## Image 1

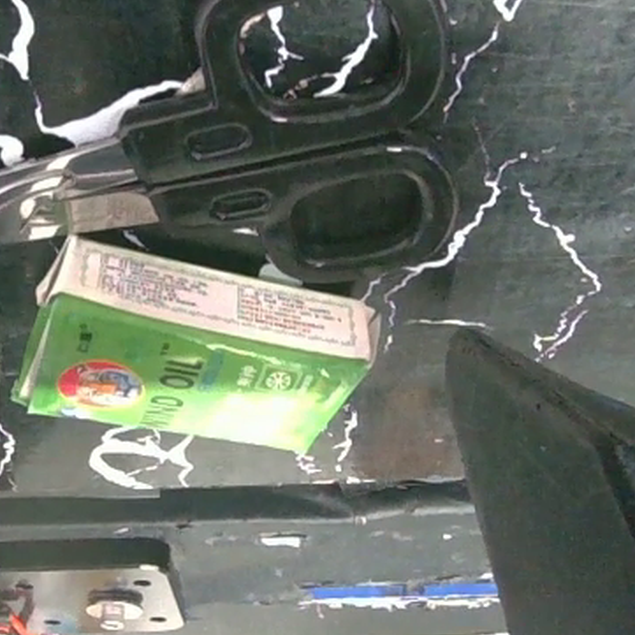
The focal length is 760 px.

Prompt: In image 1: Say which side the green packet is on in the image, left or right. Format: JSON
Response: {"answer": "left"}

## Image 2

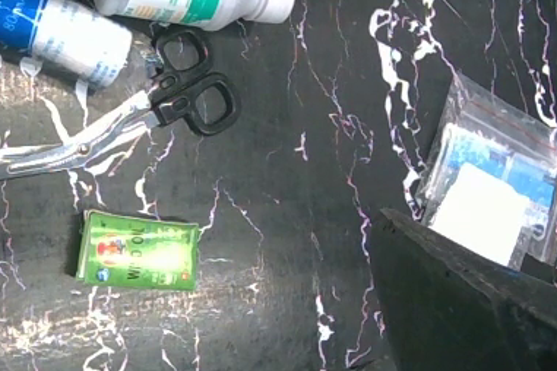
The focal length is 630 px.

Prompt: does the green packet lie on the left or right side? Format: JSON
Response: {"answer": "left"}

